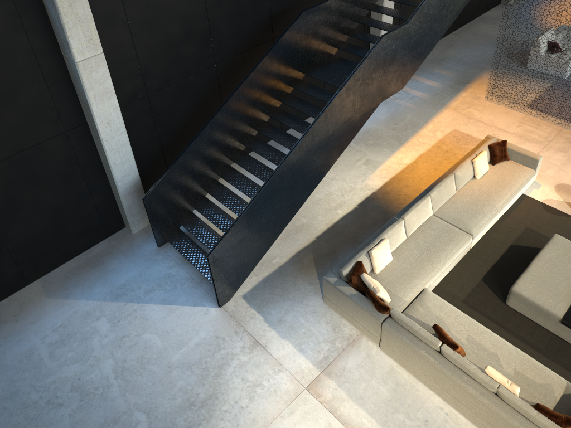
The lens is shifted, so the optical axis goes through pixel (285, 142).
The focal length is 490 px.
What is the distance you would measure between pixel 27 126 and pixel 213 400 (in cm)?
447

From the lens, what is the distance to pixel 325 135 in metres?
7.44

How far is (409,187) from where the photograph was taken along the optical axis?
360 inches

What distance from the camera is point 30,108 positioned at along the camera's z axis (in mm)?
6821

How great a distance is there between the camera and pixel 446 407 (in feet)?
19.4

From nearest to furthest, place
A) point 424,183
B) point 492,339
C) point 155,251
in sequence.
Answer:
point 492,339 < point 155,251 < point 424,183

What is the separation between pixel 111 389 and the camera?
20.9 ft

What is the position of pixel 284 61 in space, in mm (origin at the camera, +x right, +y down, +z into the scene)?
(-15, -1453, 8716)

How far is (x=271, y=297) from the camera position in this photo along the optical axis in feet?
24.2

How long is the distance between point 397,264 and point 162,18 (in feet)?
17.1

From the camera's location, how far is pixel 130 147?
7821mm

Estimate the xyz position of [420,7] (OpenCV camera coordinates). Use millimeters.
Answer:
(2175, -2183, 7905)

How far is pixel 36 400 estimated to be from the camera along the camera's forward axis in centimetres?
633

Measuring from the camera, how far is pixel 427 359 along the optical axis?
5.83 meters

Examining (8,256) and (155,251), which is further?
(155,251)

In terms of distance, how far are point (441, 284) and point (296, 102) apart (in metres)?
3.86

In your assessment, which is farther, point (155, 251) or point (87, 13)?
point (155, 251)

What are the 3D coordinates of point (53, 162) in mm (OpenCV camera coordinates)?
(-3488, 300, 7366)

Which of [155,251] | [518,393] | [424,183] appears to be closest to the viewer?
[518,393]

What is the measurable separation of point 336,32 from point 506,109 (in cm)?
453

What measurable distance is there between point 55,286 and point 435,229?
612cm

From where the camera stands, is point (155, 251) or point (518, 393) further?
point (155, 251)

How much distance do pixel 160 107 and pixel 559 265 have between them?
6.63m
